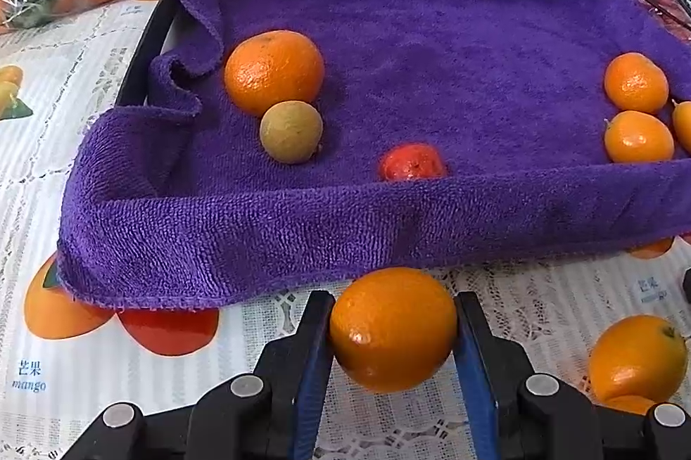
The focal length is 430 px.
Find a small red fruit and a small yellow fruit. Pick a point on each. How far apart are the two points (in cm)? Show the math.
Small red fruit: pixel (409, 160), depth ≈ 14.8 cm
Small yellow fruit: pixel (292, 126), depth ≈ 15.6 cm
Offset across the image ≈ 4.5 cm
Depth offset = 15.6 - 14.8 = 0.8 cm
Total distance = √(offset across the image² + depth offset²) = √(4.5² + 0.8²) = 4.6 cm
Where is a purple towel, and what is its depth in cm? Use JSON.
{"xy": [483, 62], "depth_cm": 23.7}
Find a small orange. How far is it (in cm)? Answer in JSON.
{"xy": [393, 326], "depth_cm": 9.7}
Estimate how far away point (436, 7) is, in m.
0.28
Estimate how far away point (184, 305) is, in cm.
11.8
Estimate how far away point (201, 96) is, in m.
0.19
